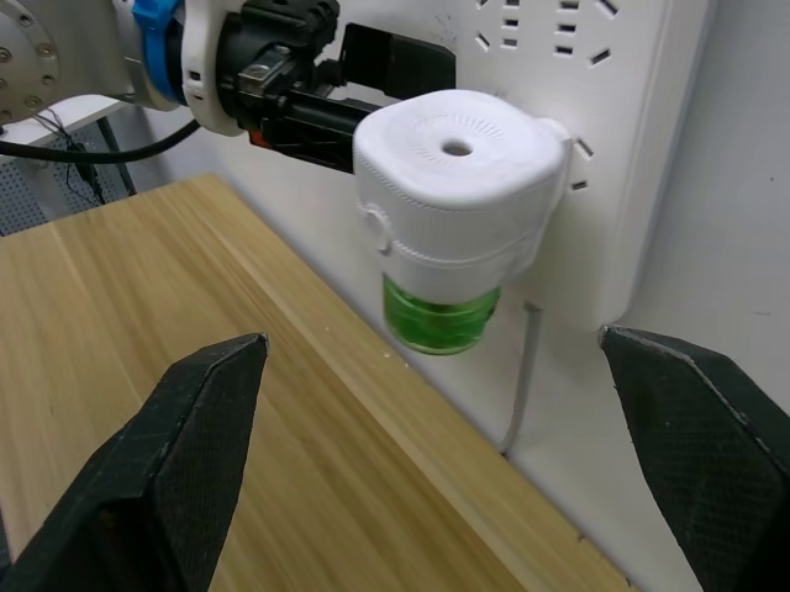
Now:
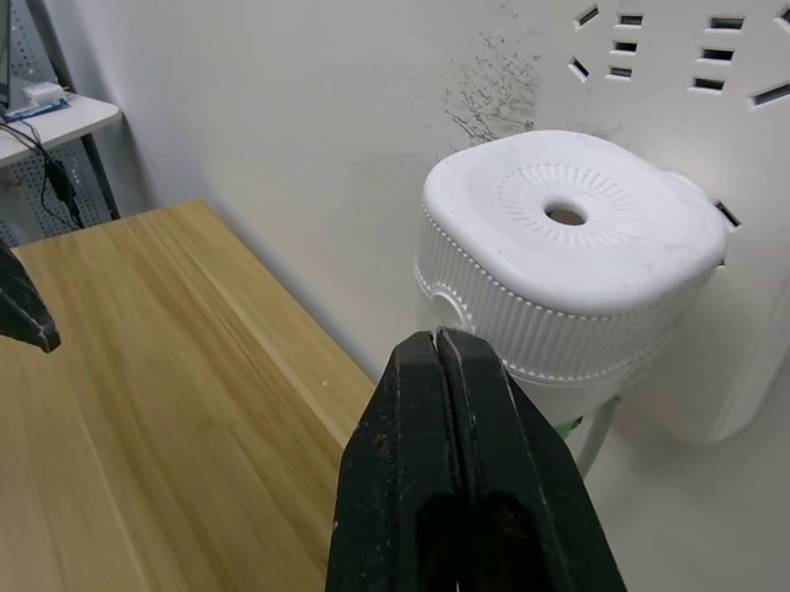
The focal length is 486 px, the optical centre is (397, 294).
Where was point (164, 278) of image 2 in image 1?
[183, 243]
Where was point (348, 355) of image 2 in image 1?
[349, 306]
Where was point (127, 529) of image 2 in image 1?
hidden
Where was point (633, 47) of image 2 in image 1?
[516, 23]
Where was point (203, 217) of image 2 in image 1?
[215, 188]
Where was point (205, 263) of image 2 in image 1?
[219, 229]
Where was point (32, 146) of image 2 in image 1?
[55, 130]
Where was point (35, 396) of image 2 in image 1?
[79, 345]
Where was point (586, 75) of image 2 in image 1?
[488, 46]
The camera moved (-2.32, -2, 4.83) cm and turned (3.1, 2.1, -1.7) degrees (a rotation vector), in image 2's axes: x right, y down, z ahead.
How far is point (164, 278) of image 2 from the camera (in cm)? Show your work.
Same point in image 1: (183, 243)
Lens distortion: small
Without the rotation = (183, 243) rotated by (-3.1, -2.1, 1.7) degrees = (164, 262)
Disparity in y = 262 - 278 = -16 px
Pixels from centre = 262 - 294 = -32 px
Depth = (focal length · move down - pixels from centre · move ahead) / disparity = (486 · (-2) - (-32) · 4.83) / (-16) = (-972 - (-154.56)) / (-16) = -817.44 / (-16) = 51.1 cm
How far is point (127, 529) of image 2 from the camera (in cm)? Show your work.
Same point in image 1: hidden, so can't triangulate
Estimated depth ≈ 31.0 cm
